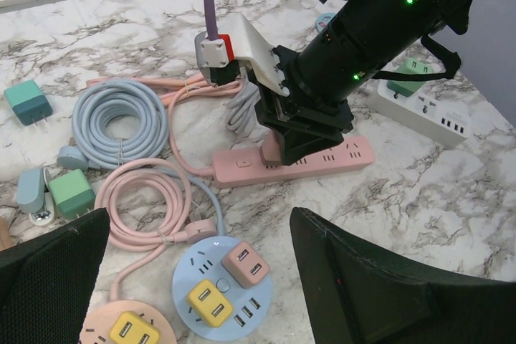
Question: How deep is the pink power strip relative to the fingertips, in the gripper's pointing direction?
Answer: 17.5 centimetres

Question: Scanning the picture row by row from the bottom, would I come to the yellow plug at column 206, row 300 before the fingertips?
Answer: yes

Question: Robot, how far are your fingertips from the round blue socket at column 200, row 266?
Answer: 20.3 centimetres

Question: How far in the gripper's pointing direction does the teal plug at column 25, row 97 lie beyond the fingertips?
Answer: 24.7 centimetres

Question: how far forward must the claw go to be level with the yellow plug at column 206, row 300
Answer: 1.2 centimetres

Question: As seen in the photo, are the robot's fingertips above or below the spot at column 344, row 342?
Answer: above

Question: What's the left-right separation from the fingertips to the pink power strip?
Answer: right: 4.1 centimetres

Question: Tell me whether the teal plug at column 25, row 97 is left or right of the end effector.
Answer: left

